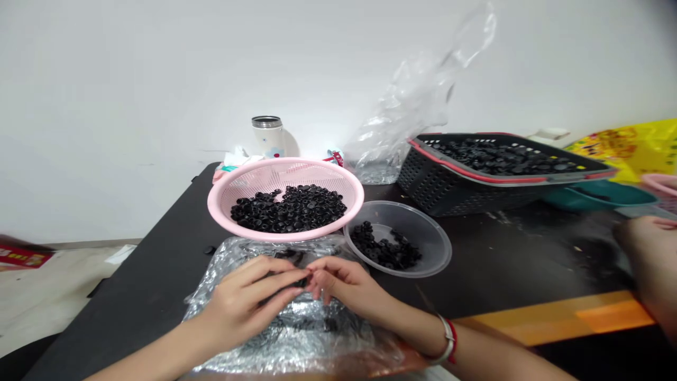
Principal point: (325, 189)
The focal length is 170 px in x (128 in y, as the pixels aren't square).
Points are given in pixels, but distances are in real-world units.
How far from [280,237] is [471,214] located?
0.462 m

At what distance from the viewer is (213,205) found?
276mm

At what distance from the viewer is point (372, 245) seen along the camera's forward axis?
0.308m

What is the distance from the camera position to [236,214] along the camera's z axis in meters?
0.310

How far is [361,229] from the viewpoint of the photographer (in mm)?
345

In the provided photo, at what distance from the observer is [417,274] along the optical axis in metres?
0.222

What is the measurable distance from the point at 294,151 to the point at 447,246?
508 millimetres

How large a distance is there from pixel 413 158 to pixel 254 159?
1.386 feet

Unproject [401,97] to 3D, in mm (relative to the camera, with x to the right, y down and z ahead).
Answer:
(154, -249, 339)

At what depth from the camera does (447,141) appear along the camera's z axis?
455 mm

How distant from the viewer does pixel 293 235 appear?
0.819ft

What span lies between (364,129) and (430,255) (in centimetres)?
36.3

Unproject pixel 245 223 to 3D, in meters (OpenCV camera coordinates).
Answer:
(-0.138, 0.078, 0.286)

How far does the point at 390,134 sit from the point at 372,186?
0.197m

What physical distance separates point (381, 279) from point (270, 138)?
46.6 centimetres

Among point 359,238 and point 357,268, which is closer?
point 357,268

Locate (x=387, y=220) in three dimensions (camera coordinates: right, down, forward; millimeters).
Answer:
(141, 94, 384)

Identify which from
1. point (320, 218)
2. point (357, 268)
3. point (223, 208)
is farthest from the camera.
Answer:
point (320, 218)

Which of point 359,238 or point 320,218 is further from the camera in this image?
point 320,218

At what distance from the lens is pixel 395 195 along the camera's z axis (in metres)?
0.478

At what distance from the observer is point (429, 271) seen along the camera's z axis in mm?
227

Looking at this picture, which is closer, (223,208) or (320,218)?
(223,208)

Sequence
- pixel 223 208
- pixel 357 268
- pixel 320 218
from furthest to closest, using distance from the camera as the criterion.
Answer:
pixel 320 218, pixel 223 208, pixel 357 268
